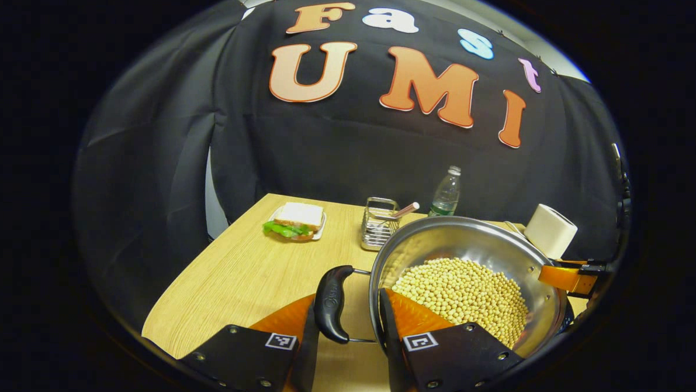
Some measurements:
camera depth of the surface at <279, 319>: 83mm
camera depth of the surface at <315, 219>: 437mm
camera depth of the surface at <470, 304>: 147mm
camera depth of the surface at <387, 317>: 86mm
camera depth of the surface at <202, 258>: 272mm
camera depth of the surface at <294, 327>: 75mm
